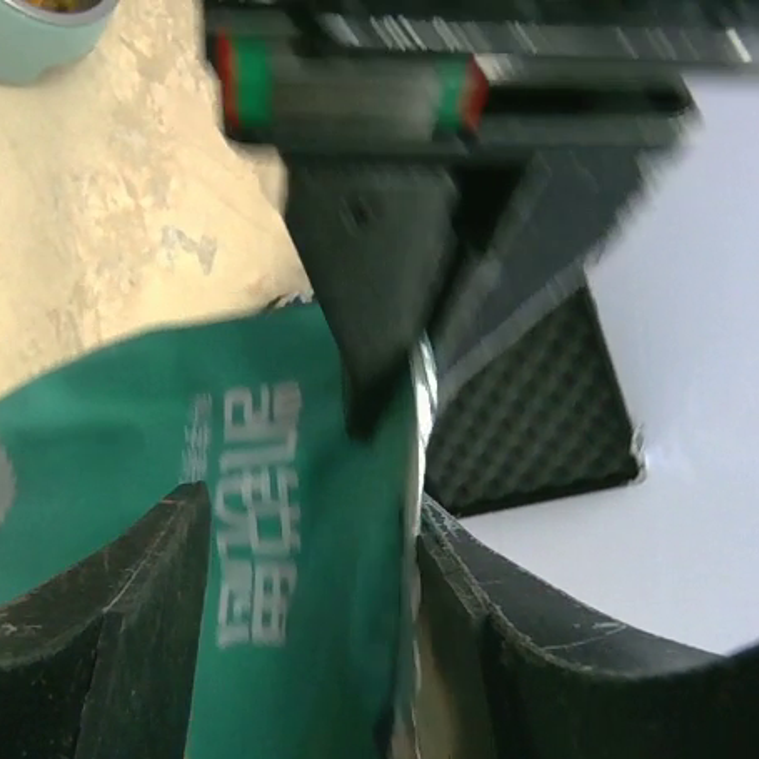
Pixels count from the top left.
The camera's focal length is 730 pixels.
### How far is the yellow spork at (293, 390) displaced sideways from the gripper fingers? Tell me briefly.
The camera can't see the yellow spork from here.

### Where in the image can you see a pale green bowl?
(2, 34)

